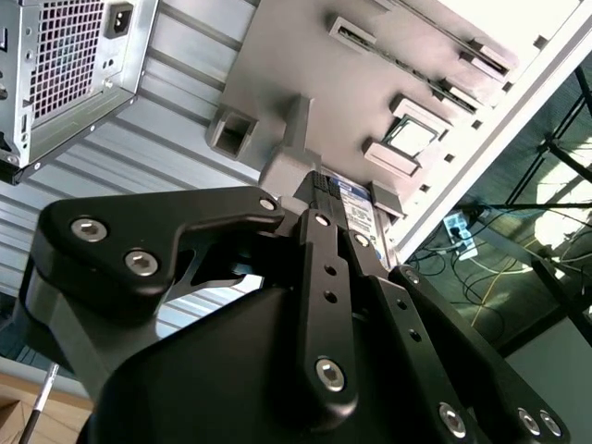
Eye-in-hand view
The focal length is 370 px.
farther-by point (515, 247) vs point (397, 166)	1.02 m
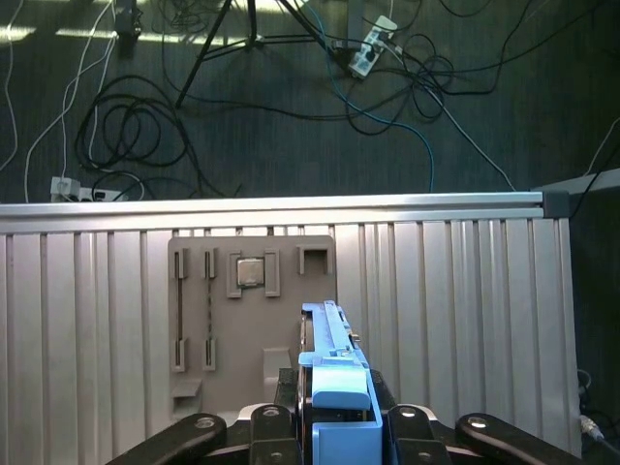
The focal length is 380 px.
farther-by point (316, 26) vs point (215, 310)	0.90 m
